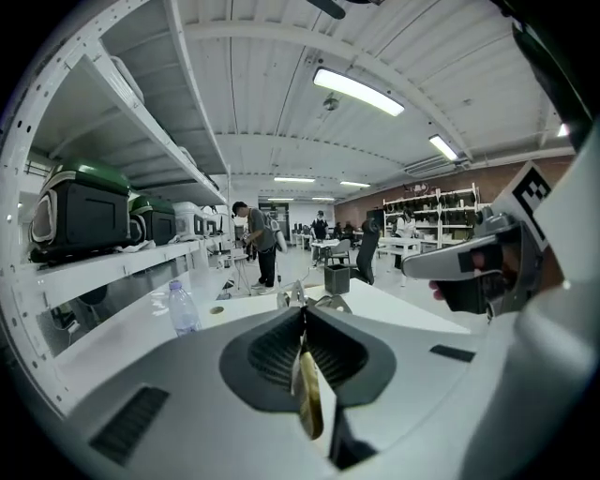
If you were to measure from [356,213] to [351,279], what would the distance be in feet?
14.709

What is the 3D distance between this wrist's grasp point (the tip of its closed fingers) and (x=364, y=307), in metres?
0.478

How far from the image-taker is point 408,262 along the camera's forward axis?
0.135 metres

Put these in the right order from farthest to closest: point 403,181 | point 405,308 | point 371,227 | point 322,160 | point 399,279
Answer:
1. point 403,181
2. point 322,160
3. point 399,279
4. point 371,227
5. point 405,308

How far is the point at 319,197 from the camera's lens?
178.74 inches

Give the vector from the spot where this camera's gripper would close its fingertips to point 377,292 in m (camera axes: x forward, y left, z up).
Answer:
(0.464, -0.340, -0.183)

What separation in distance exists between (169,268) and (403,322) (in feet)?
15.513

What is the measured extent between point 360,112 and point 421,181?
10.853 ft

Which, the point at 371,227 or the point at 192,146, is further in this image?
the point at 371,227

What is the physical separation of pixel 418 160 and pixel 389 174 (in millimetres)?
1062

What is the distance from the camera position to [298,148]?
8.686 ft

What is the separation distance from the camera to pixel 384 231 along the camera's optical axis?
4.419 metres

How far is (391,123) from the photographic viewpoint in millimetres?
1772

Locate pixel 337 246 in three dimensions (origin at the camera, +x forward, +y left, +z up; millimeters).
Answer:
(2896, -783, -132)

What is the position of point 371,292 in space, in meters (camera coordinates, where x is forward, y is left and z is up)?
(0.573, -0.319, -0.238)

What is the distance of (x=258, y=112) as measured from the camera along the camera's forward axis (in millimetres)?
1627

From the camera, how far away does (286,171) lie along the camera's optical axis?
3.972 meters

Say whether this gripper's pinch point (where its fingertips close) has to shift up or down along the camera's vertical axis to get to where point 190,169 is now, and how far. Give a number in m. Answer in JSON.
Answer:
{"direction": "up", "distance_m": 0.421}

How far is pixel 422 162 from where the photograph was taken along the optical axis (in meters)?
2.779

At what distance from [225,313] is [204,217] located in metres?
0.926

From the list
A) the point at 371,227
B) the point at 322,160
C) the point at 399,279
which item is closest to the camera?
the point at 371,227

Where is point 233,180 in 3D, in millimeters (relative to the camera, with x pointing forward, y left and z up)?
(4009, 2081, 1862)

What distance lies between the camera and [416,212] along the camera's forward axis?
3364 mm

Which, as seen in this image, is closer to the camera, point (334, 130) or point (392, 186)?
point (334, 130)

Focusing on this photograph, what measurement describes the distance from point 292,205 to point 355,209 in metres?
2.193

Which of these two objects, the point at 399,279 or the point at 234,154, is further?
the point at 234,154

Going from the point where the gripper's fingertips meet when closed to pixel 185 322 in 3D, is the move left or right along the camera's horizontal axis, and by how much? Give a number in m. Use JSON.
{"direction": "left", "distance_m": 0.284}
